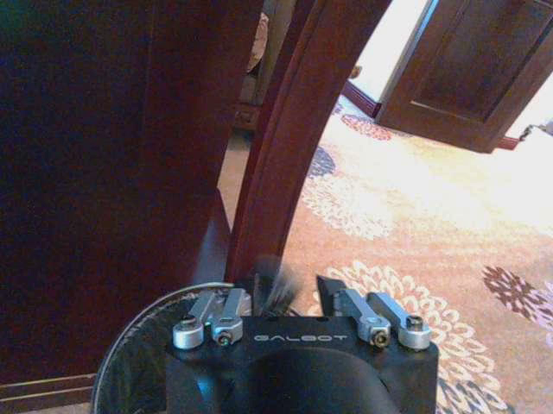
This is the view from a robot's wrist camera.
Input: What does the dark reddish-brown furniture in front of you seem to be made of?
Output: It seems to be made of dark, polished wood.
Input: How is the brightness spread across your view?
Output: The left side is dark, while the carpeted area on the right is brightly lit and washed out in places.
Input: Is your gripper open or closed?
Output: Your gripper is open, with a gap between its two fingers.
Input: Find the distance between point (326,82) and the spot at (285,147). (Unit: millimetres) No need to be exact. Number only.
Output: 80
Input: how far away is point (78,115) from the camera in this shot
(Unit: millimetres) No need to be exact. Number only.
Output: 606
Input: does the spot at (285,147) exceed 500 mm in distance from the camera
Return a boolean.
Output: False
